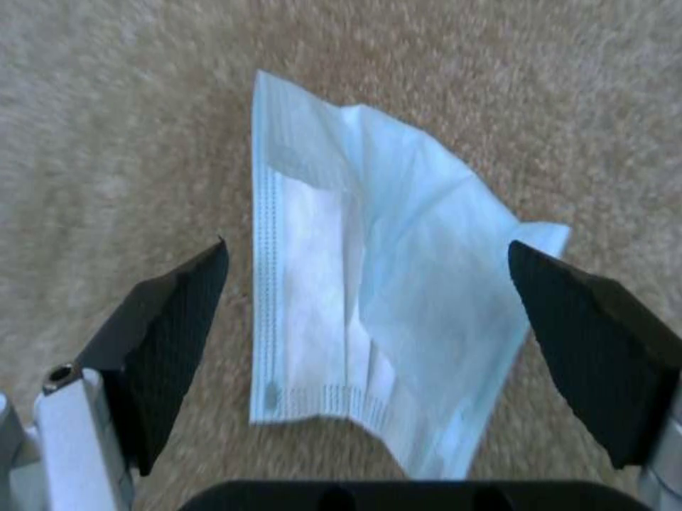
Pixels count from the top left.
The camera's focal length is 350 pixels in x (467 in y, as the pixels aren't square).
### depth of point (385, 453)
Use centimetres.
14.1 cm

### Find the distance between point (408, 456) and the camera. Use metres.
0.140 m

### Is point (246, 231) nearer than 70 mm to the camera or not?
No

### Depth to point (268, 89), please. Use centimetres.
15.9 cm

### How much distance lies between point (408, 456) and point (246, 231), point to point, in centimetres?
9.9 cm

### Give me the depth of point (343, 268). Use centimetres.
15.1 cm

